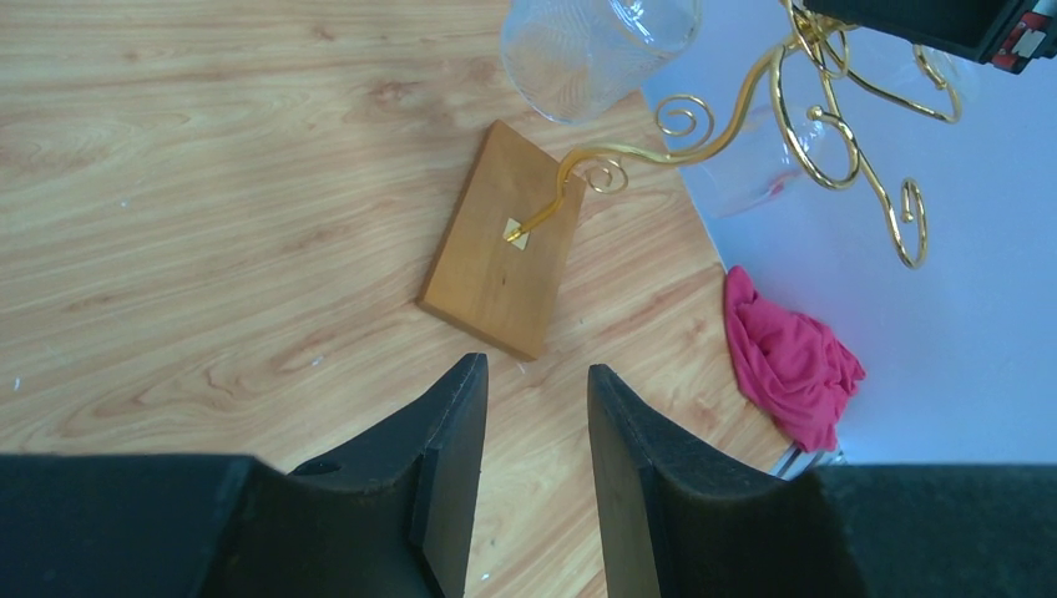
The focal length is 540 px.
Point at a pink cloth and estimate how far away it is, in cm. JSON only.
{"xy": [798, 373], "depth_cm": 66.5}
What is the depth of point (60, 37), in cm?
35.8
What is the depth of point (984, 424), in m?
0.633
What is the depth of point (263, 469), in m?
0.037
